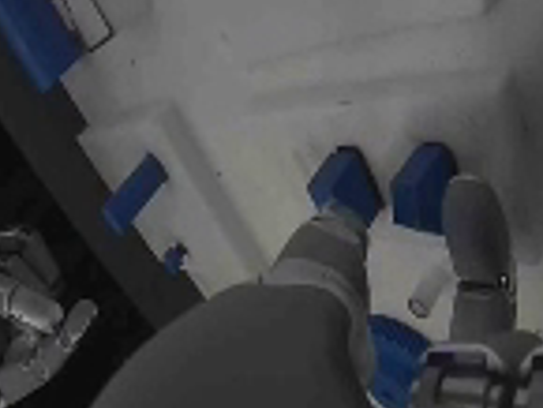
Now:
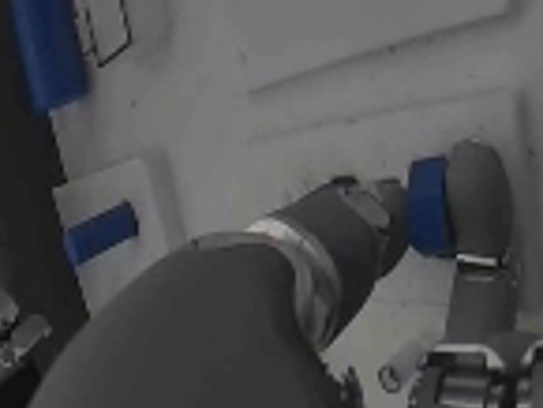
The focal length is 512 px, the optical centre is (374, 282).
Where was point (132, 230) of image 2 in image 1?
[163, 179]
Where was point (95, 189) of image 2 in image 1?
[118, 140]
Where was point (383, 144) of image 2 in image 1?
[380, 121]
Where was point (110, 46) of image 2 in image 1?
[94, 36]
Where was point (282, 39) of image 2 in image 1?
[261, 24]
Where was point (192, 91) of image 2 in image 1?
[186, 54]
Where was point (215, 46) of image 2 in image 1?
[197, 16]
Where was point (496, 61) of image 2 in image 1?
[481, 43]
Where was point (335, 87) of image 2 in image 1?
[324, 58]
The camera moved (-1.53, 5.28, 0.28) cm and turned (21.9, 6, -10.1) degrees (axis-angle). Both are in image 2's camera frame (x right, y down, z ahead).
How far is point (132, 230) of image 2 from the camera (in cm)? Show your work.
Match in image 1: (163, 179)
Lens distortion: too large to triangulate
Depth by eye ~ 24.5 cm
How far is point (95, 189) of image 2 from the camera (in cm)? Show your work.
Match in image 1: (118, 140)
Lens distortion: too large to triangulate
Depth by eye ~ 26.9 cm
